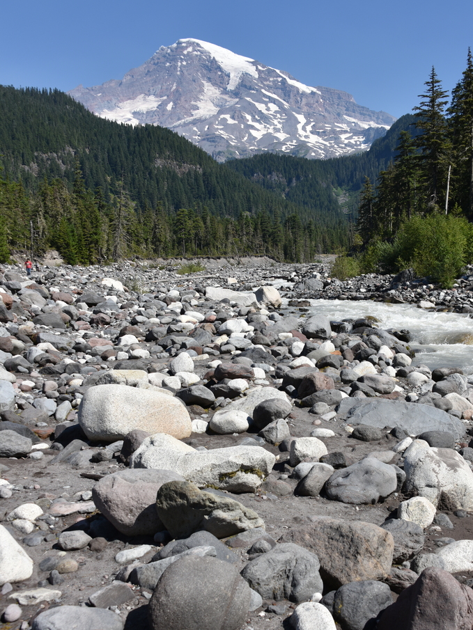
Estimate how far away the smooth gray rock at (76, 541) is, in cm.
386.9
